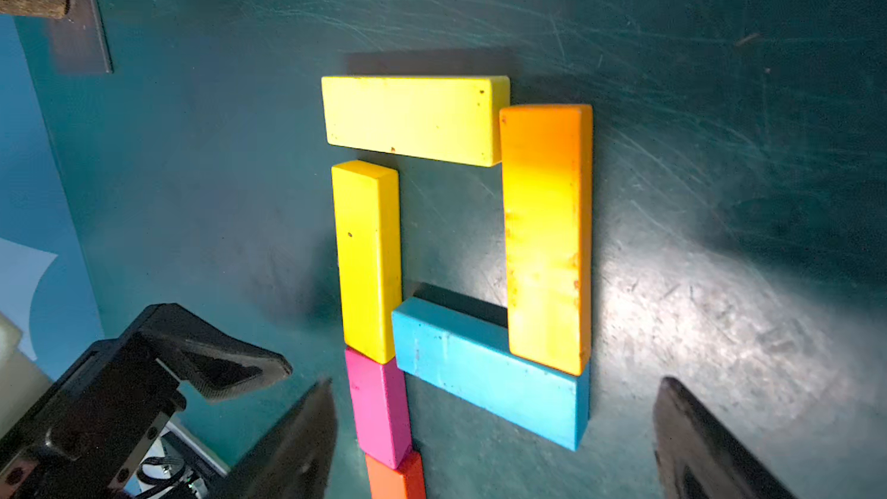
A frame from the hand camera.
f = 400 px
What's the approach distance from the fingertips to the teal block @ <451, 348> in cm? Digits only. 6.2
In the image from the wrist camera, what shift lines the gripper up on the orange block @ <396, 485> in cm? 4.9 to the left and 14.3 down
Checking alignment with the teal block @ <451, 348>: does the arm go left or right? left
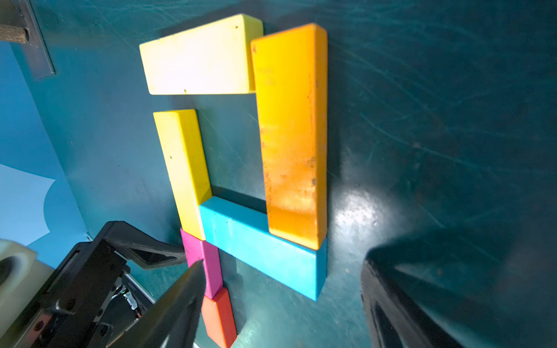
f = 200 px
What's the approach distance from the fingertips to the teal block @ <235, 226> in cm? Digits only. 3.1
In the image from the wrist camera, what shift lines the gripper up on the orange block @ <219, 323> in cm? 5.5 to the left and 11.1 down
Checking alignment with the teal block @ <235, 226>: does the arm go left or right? left
